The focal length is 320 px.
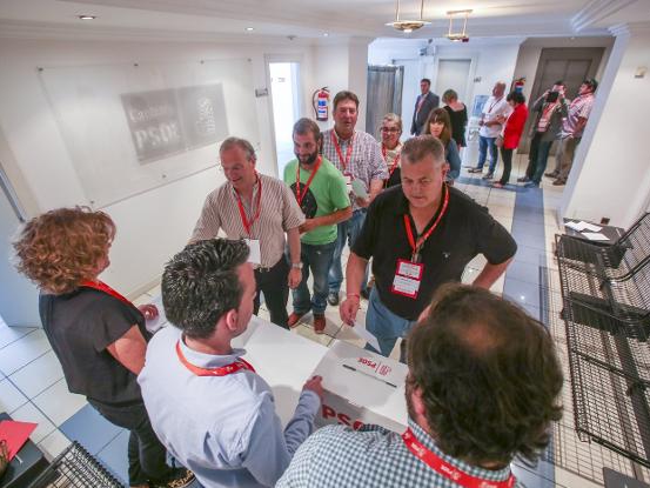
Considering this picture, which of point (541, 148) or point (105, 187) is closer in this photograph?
point (105, 187)

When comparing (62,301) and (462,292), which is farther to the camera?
(62,301)

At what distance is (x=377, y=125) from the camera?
8026mm

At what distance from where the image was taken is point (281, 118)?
869 cm

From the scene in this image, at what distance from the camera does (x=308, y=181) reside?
241 centimetres

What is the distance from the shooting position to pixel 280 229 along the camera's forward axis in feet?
7.06

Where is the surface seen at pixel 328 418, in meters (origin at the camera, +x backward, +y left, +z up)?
(-1.42, -0.02, -0.77)

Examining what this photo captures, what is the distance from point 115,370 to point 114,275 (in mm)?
2418

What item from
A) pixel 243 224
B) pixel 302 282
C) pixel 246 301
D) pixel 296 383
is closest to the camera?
pixel 246 301

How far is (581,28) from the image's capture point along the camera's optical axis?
3.96 m

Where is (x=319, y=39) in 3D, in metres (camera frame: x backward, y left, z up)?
(-5.13, 0.09, 3.25)

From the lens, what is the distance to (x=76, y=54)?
2.80m

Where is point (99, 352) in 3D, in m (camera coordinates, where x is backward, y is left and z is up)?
(-1.24, 0.86, -0.41)

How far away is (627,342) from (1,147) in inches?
195

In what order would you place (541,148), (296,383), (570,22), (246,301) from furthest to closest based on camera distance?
(541,148), (570,22), (296,383), (246,301)

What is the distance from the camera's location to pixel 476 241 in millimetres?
1625

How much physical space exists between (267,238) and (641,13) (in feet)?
12.5

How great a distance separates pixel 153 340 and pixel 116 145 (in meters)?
2.85

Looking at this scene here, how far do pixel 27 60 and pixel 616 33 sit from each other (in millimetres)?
6197

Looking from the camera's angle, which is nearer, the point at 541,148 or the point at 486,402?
the point at 486,402

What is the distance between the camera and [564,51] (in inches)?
291

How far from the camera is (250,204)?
207 centimetres

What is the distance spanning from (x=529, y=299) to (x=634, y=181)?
8.01 ft
